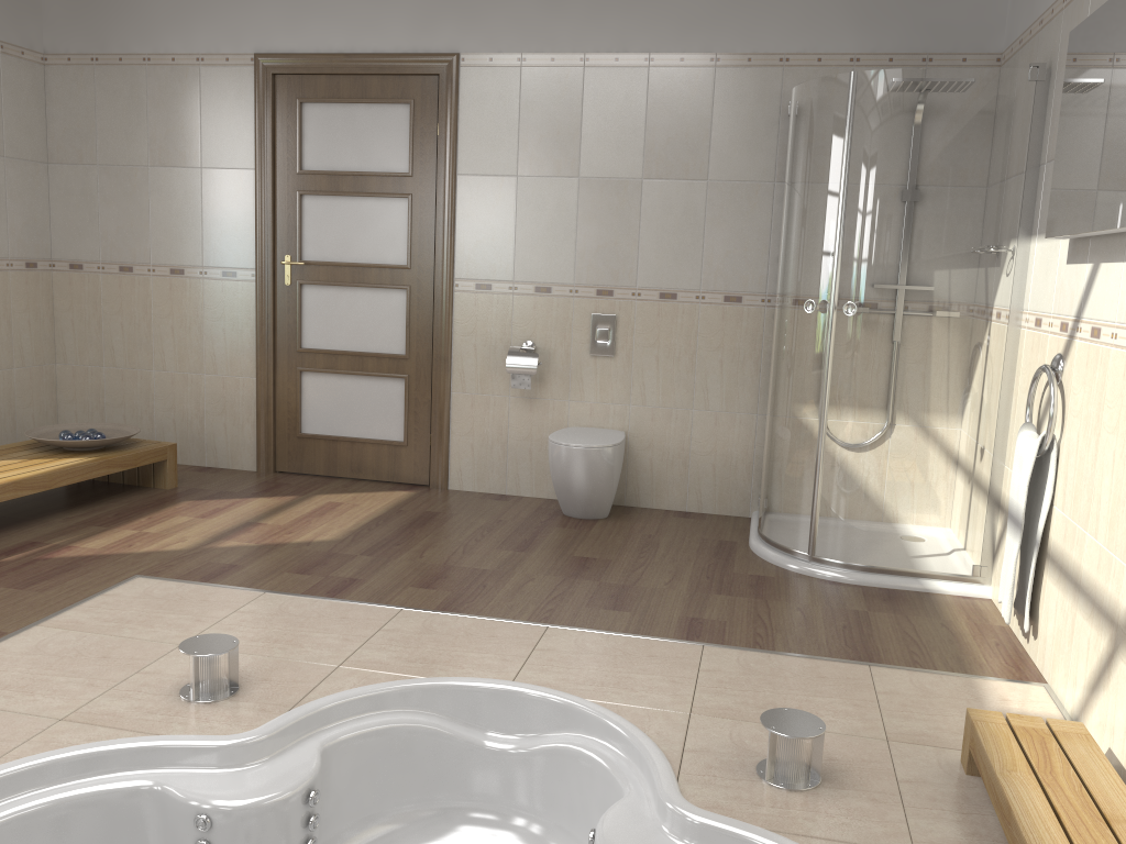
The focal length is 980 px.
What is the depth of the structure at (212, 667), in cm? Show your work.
Opposite edges: (208, 633), (208, 702)
Physical span: about 18.2 cm
Span in the image = 702 - 633 = 69 px
Depth = focal length * physical span / span in the image = 980 * 18.2 / 69 = 258.5 cm
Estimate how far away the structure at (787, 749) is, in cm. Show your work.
Opposite edges: (792, 708), (792, 790)
Physical span: about 19.1 cm
Span in the image = 790 - 708 = 82 px
Depth = focal length * physical span / span in the image = 980 * 19.1 / 82 = 228.3 cm
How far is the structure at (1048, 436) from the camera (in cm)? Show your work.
Opposite edges: (1054, 357), (1040, 454)
Physical span: about 30.4 cm
Span in the image = sqrt((1054 - 1040)^2 + (454 - 357)^2) = 98 px
Depth = focal length * physical span / span in the image = 980 * 30.4 / 98 = 304.0 cm
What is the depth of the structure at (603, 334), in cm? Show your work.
Opposite edges: (604, 314), (602, 356)
Physical span: about 20.2 cm
Span in the image = sqrt((604 - 602)^2 + (356 - 314)^2) = 42 px
Depth = focal length * physical span / span in the image = 980 * 20.2 / 42 = 471.3 cm
